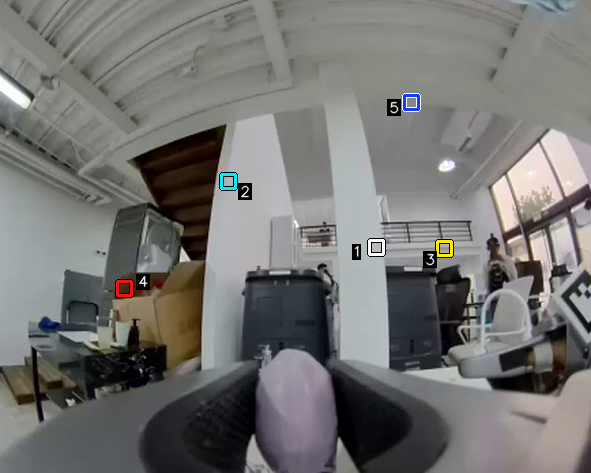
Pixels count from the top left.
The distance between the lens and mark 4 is 1.11 m.
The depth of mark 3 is 5.38 m.
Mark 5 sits 1.36 m from the camera.
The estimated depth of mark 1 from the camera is 0.89 m.
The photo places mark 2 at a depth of 1.48 m.
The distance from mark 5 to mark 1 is 1.31 m.
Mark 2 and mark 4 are 1.07 m apart.
